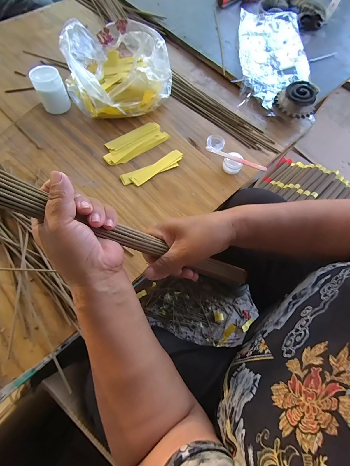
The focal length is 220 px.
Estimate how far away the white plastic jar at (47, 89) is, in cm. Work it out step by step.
Opposite edges: (39, 65), (62, 114)
Real span ≈ 11.0 cm
Apparent span = √((62 − 39)² + (114 − 65)²) = 54 px
Distance from the camera = focal length × real span / apparent span = 220 × 11.0 / 54 = 44.8 cm
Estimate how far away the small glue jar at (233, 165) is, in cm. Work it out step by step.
Opposite edges: (232, 151), (232, 174)
Real span ≈ 4.6 cm
Apparent span = 174 − 151 = 23 px
Distance from the camera = focal length × real span / apparent span = 220 × 4.6 / 23 = 44.0 cm
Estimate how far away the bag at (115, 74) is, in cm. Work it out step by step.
Opposite edges: (65, 81), (171, 81)
Real span ≈ 22.9 cm
Apparent span = 171 − 65 = 106 px
Distance from the camera = focal length × real span / apparent span = 220 × 22.9 / 106 = 47.5 cm
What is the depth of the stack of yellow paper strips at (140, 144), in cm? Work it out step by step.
Opposite edges: (105, 161), (164, 132)
Real span ≈ 13.6 cm
Apparent span = √((164 − 105)² + (161 − 132)²) = 66 px
Distance from the camera = focal length × real span / apparent span = 220 × 13.6 / 66 = 45.3 cm
